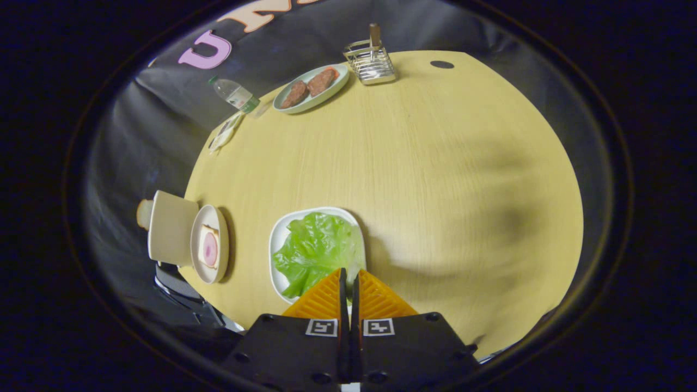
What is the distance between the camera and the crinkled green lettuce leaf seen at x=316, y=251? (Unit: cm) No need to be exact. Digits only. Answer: 19
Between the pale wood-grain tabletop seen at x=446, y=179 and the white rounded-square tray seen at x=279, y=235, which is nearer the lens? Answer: pale wood-grain tabletop
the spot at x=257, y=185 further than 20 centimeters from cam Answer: yes
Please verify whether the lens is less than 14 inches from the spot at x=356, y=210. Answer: yes
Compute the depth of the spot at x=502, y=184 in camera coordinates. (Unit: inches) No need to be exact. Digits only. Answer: 6
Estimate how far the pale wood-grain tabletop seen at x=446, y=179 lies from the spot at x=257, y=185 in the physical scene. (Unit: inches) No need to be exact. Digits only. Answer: 12
